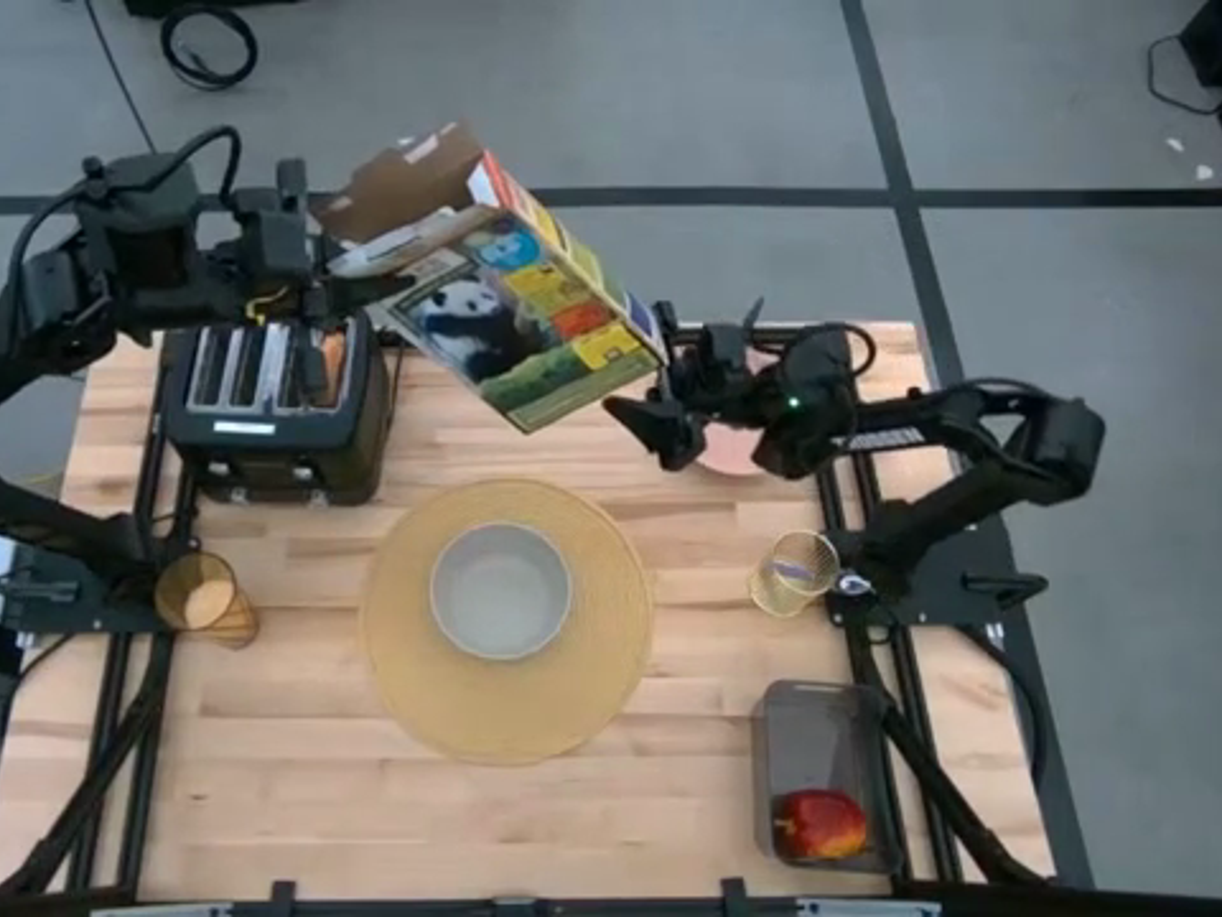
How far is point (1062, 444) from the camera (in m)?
0.670
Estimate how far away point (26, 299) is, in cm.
55.1
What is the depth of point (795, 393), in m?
0.771
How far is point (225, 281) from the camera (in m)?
0.577
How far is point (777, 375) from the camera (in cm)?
78.5
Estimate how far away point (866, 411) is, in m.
0.788
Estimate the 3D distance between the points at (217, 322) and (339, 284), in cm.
9.3
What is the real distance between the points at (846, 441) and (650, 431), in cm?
19.7
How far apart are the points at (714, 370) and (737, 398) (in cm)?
6.9
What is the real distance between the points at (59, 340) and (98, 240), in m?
0.076
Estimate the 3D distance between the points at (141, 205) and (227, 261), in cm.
8.5
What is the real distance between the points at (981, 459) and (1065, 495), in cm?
6.8
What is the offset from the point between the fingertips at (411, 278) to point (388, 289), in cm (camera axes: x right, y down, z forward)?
-1.6, 1.0, -1.1
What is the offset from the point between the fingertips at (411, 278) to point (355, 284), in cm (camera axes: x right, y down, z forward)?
-4.0, 0.9, -2.4
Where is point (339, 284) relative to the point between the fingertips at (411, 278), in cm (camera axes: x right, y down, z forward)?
-4.9, 1.1, -3.3
